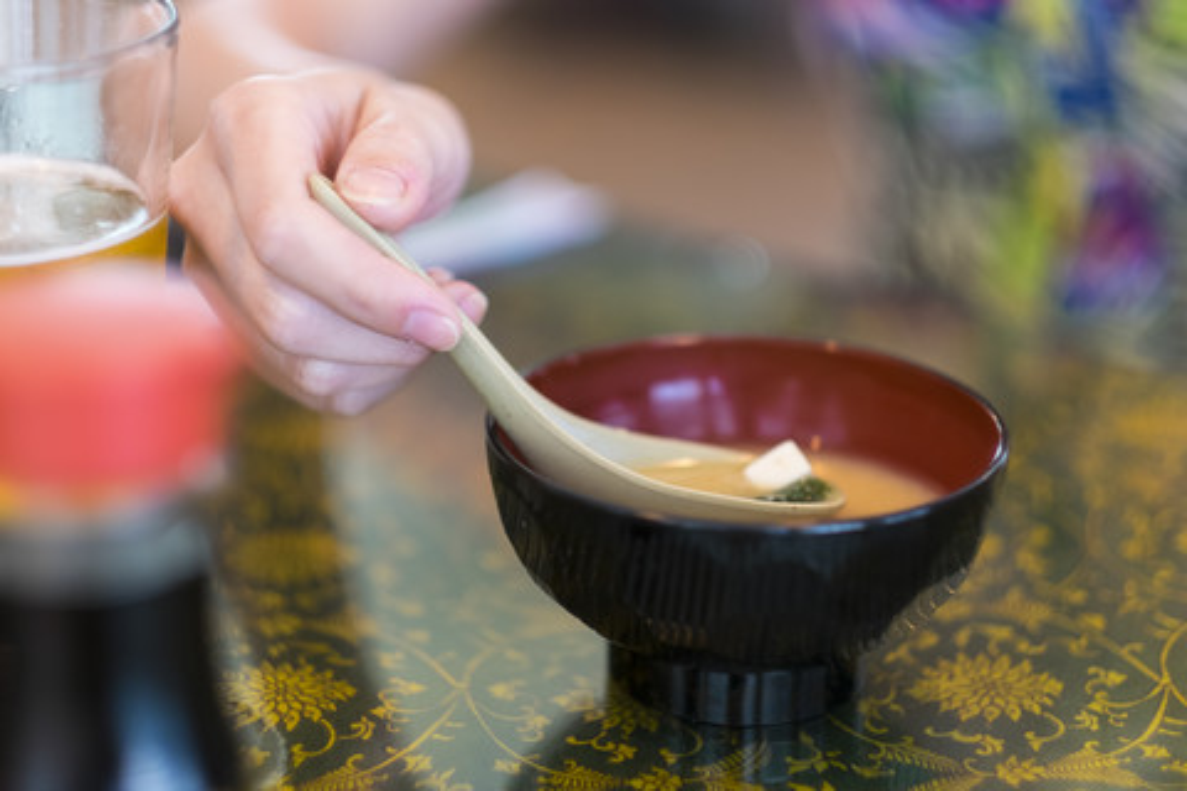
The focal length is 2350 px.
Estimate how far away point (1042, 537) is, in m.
0.608
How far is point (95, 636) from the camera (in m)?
0.381
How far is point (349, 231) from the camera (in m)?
0.535
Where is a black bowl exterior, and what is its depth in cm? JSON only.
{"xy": [750, 577], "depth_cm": 47.8}
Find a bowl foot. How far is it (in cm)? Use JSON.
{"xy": [733, 690], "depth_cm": 51.2}
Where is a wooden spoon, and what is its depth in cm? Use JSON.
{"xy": [582, 436], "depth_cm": 55.7}
